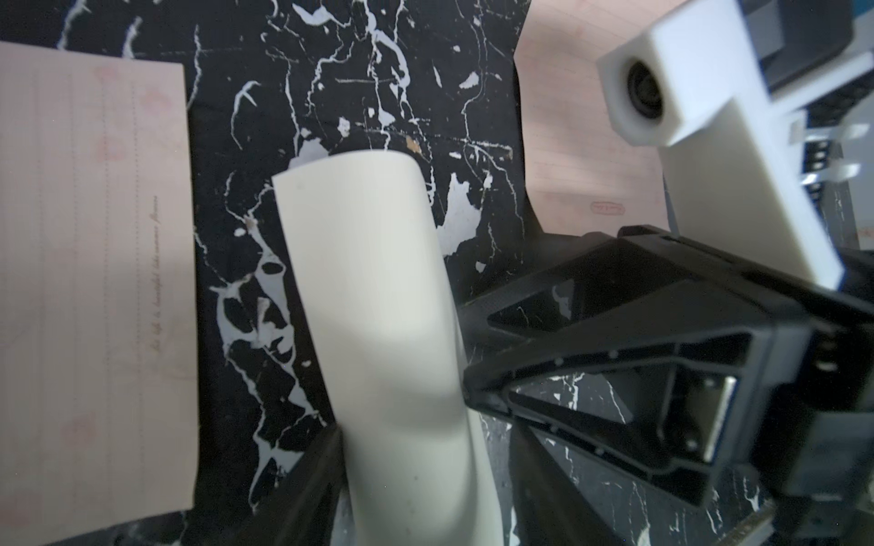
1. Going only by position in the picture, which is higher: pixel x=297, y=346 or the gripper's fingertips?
pixel x=297, y=346
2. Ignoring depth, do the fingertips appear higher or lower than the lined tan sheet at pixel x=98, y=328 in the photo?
lower
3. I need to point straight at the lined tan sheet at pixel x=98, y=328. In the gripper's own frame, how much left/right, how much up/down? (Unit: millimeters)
103 left, then 29 up
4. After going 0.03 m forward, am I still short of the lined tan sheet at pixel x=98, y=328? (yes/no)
no
